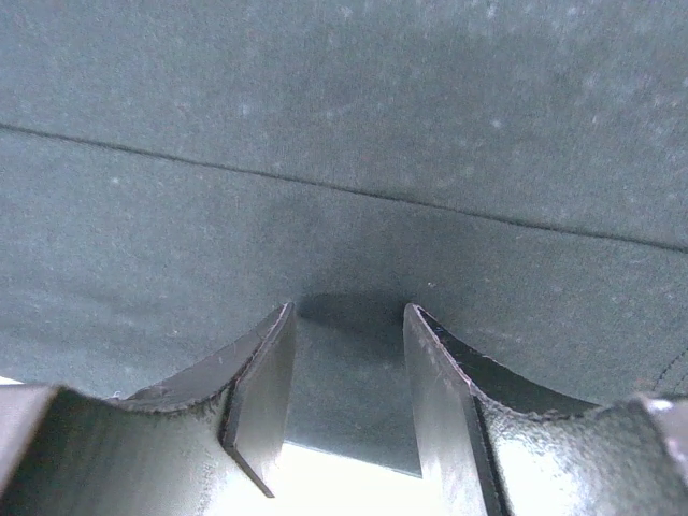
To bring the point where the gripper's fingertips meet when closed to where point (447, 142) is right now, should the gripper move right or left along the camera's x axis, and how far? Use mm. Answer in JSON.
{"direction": "right", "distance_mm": 30}

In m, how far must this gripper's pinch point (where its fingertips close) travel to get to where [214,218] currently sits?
0.059

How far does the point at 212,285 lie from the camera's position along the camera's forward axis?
0.539 ft

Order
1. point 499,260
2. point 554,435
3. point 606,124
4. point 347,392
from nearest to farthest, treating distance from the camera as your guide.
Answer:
point 554,435, point 606,124, point 499,260, point 347,392

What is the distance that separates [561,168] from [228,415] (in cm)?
11.1

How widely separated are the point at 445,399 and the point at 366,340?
78mm

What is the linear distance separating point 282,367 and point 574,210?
98 millimetres

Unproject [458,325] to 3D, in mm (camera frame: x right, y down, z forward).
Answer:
(38, 22, 151)

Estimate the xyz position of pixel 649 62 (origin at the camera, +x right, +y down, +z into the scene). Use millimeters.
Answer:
(77, -52, 108)

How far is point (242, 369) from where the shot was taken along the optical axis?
88 millimetres

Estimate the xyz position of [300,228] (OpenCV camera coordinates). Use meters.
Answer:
(-0.018, -0.013, 0.147)

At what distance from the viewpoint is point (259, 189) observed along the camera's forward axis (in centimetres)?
14.4

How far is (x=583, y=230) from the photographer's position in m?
0.129

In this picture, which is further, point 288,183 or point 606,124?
point 288,183

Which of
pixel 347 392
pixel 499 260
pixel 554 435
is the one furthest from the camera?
pixel 347 392

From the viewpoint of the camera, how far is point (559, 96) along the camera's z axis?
11.5 cm

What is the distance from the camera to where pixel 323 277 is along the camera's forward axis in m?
0.153

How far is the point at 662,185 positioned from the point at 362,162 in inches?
3.43

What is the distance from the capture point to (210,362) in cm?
9.3

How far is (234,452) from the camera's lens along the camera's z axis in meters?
0.075

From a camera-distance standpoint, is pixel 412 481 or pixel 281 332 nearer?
pixel 281 332

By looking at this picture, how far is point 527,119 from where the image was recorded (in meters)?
0.119

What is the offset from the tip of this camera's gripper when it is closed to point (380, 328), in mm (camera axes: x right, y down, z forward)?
(12, 6, 8)

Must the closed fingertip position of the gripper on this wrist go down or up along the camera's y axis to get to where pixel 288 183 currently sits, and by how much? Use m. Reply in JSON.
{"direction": "up", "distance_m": 0.045}

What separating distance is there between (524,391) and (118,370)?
0.178 metres

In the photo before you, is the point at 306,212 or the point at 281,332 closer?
the point at 281,332

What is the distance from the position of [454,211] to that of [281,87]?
66mm
